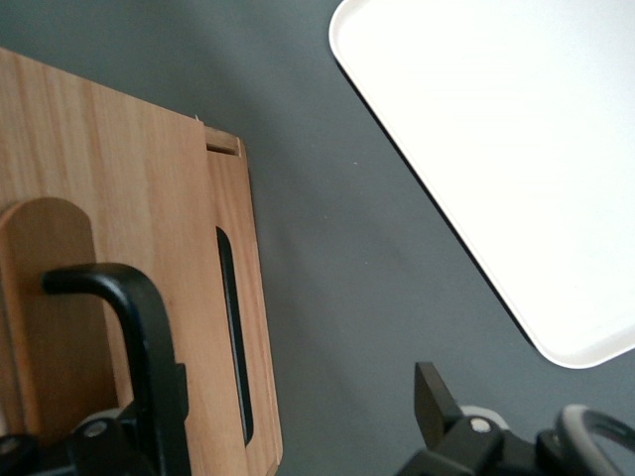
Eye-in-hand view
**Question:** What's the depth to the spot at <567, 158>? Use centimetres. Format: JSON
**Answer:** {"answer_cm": 32}

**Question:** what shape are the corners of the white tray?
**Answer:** rounded

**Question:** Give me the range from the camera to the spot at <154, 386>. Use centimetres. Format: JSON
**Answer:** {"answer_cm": 11}

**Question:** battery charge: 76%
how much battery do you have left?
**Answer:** 76%

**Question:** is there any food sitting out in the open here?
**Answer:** no, there's no food in view.

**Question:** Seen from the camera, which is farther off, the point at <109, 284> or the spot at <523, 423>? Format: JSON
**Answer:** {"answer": "spot at <523, 423>"}

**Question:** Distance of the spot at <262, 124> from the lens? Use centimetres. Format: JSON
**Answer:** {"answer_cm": 38}

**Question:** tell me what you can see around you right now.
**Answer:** there's a light wooden box-like object on the left and a white tray at the upper right, both on a dark grey surface. black gripper parts poke in along the bottom edge, with a curved black piece in front of the wood.

